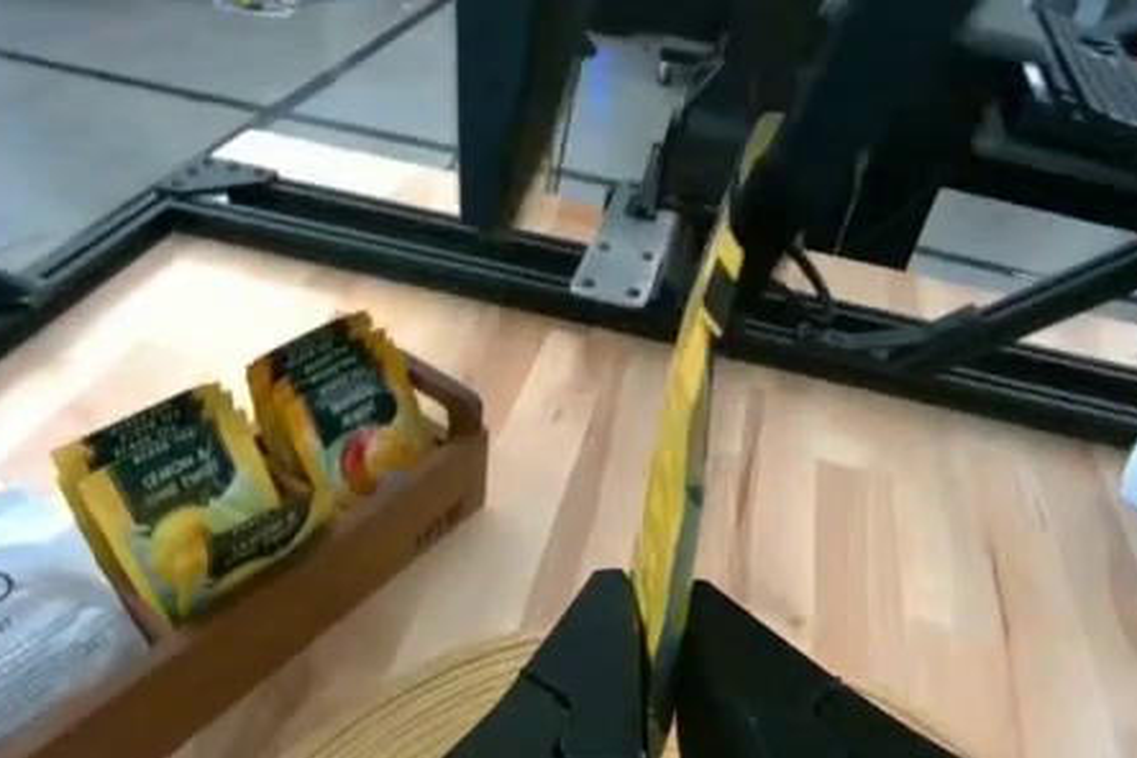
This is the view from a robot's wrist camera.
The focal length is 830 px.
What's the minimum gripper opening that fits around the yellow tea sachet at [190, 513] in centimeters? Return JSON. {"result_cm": 6.4}
